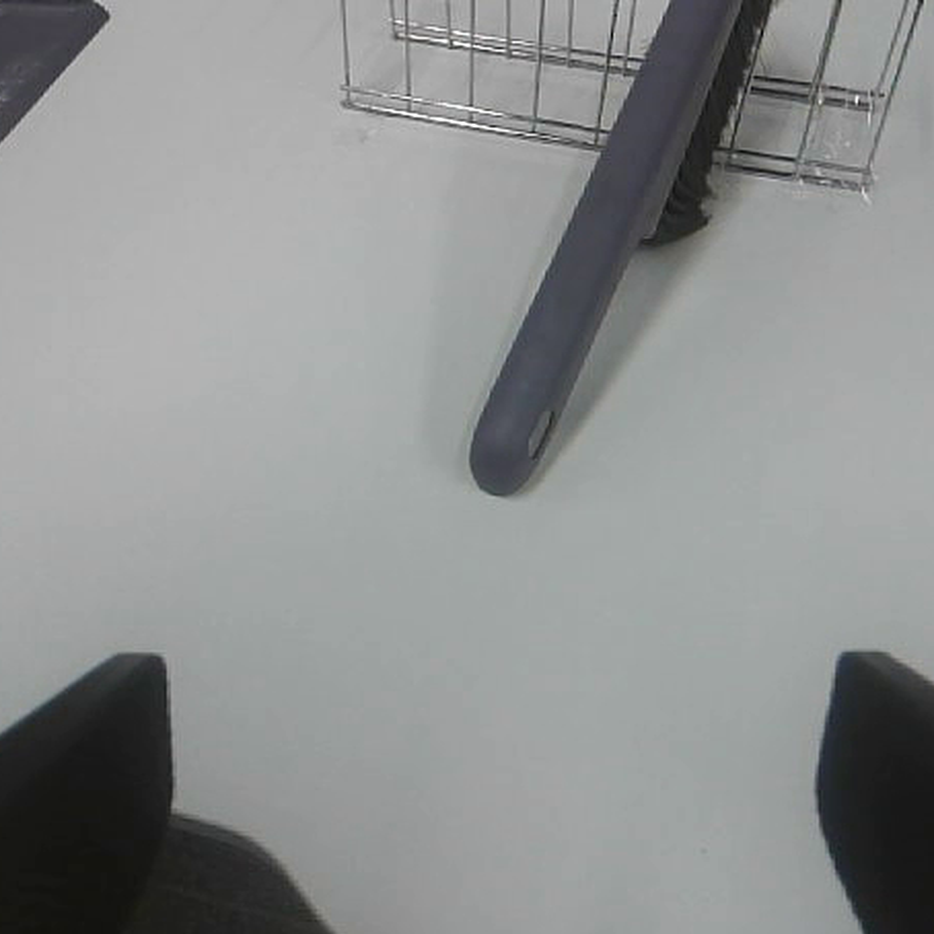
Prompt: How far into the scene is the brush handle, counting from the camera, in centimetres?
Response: 42.0 cm

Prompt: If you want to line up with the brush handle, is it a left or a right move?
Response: right

